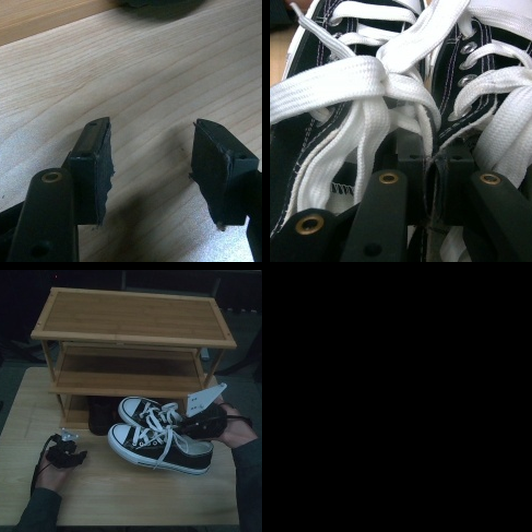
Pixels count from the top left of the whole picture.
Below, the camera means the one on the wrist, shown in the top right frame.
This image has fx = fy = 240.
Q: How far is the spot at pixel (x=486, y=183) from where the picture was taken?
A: 2.7 inches from the camera.
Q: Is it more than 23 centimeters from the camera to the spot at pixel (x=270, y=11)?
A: Yes.
